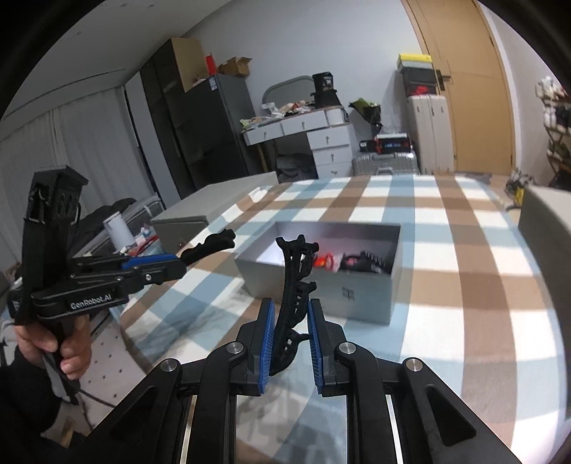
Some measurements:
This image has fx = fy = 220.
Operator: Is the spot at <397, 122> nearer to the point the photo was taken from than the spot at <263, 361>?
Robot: no
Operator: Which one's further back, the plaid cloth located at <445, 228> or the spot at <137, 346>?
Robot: the plaid cloth located at <445, 228>
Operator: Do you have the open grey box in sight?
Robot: yes
